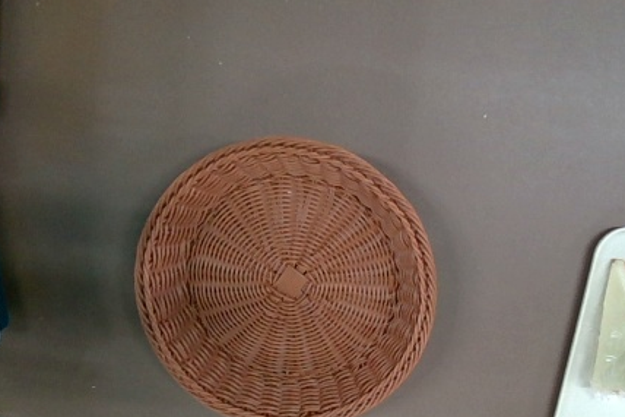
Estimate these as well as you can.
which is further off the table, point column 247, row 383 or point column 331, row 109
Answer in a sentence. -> Point column 247, row 383 is higher.
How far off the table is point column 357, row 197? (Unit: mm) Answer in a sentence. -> It's 21 millimetres up.
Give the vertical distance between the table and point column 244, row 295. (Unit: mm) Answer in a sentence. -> Its height is 16 millimetres.
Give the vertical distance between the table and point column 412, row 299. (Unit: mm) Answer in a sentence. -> It's 42 millimetres up.
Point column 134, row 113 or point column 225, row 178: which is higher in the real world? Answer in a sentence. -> It's point column 225, row 178.
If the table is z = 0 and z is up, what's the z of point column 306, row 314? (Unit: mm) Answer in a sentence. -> It's 16 millimetres up.
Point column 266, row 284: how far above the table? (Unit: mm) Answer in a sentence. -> Its height is 16 millimetres.
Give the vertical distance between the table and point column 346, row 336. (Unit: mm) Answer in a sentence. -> Its height is 17 millimetres.
